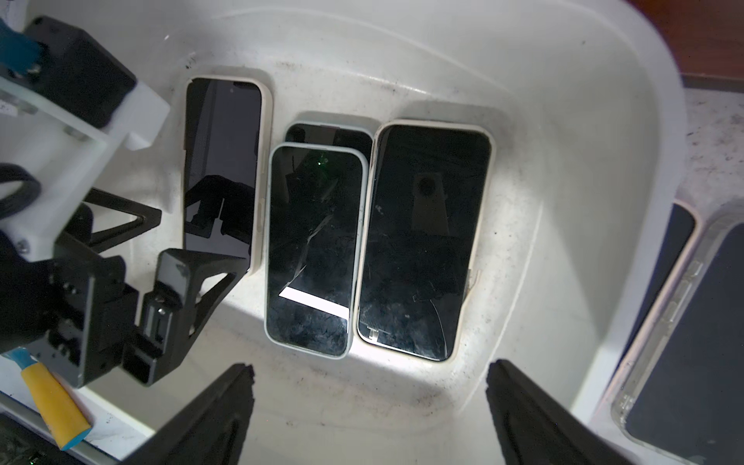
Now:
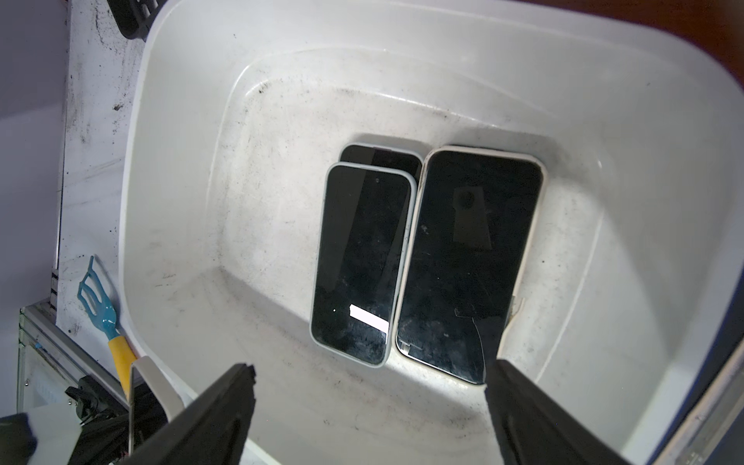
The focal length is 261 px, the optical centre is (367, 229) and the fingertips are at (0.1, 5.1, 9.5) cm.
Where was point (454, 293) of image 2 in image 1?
[413, 273]
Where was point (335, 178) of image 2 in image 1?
[280, 161]
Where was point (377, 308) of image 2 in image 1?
[335, 297]
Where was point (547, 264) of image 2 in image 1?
[499, 235]
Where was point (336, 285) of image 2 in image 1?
[290, 278]
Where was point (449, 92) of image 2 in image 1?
[397, 62]
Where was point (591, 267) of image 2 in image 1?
[538, 235]
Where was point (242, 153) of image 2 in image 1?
[172, 139]
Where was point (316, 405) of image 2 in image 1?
[277, 408]
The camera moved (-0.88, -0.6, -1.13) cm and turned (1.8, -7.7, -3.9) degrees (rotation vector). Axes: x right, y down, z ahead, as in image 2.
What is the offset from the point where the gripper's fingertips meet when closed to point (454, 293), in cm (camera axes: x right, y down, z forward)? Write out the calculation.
Same point in image 1: (413, 273)
Lens distortion: small
Without the rotation = (413, 273) rotated by (-1.8, 7.7, 3.9) degrees = (447, 287)
Parallax in x = 447 - 454 = -7 px, too small to triangulate
Estimated depth ≈ 19.3 cm
Right of the camera ≈ 6.5 cm
Down from the camera ≈ 4.4 cm
Offset = (right, down, depth) - fingertips = (6.5, 4.4, 19.3) - (0.1, 5.1, 9.5) = (6.4, -0.7, 9.8) cm
Would the fingertips close on that exact spot? no
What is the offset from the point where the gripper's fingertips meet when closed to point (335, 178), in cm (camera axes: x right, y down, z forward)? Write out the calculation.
Same point in image 1: (280, 161)
Lens distortion: small
Without the rotation = (280, 161) rotated by (-1.8, 7.7, 3.9) degrees = (322, 167)
Parallax in x = 322 - 335 = -13 px
Pixels from centre = 322 - 367 = -45 px
Depth = (focal length * move right - pixels from centre * move ahead) / parallax = (261 * (-0.88) - (-45) * (-1.13)) / (-13) = (-229.68 - 50.85) / (-13) = -280.53 / (-13) = 21.6 cm
Right of the camera ≈ -2.7 cm
Down from the camera ≈ -3.9 cm
Offset = (right, down, depth) - fingertips = (-2.7, -3.9, 21.6) - (0.1, 5.1, 9.5) = (-2.8, -9.0, 12.1) cm
Would the fingertips close on that exact spot? no
